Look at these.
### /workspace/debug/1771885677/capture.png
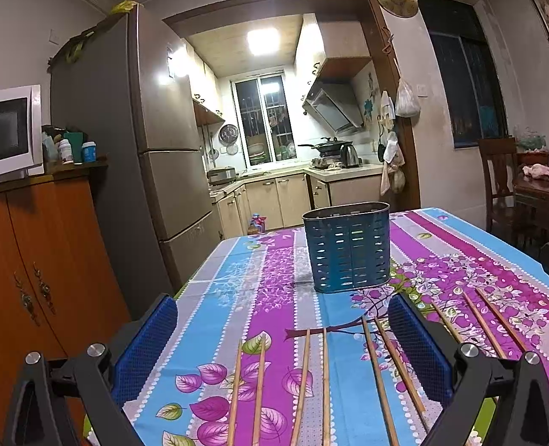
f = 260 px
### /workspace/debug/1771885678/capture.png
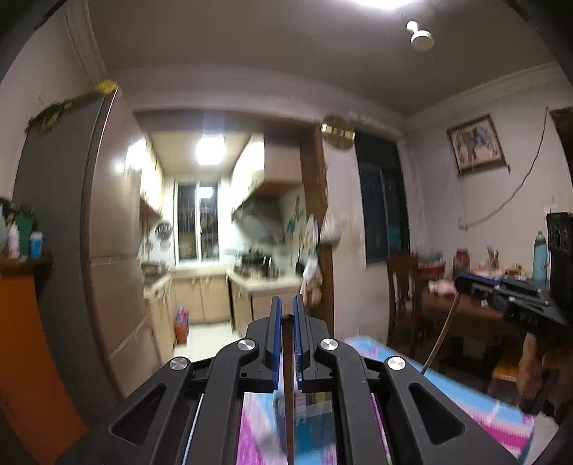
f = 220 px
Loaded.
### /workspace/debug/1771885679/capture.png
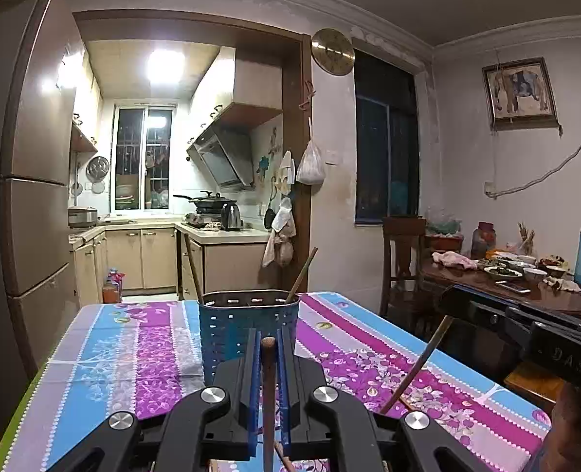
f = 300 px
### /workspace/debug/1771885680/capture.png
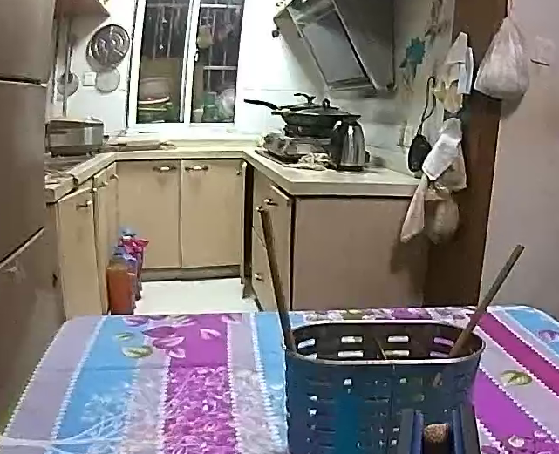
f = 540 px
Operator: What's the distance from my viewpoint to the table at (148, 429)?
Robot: 51.6 cm
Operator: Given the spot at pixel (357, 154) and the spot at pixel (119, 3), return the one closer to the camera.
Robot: the spot at pixel (357, 154)
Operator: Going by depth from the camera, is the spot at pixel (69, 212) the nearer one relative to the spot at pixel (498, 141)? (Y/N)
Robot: N
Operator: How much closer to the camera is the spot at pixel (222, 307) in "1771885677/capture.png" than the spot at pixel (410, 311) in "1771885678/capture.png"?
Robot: 133.7 cm
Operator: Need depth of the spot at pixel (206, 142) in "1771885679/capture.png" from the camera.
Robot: 267.9 cm
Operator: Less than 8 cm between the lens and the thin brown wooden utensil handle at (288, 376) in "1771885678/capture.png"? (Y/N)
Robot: N
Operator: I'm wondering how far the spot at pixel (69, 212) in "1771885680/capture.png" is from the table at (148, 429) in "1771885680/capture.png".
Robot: 151.4 cm
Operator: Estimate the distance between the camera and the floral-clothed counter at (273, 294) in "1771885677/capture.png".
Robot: 50.1 cm
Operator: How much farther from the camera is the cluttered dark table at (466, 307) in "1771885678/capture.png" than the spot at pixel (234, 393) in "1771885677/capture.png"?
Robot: 57.3 cm
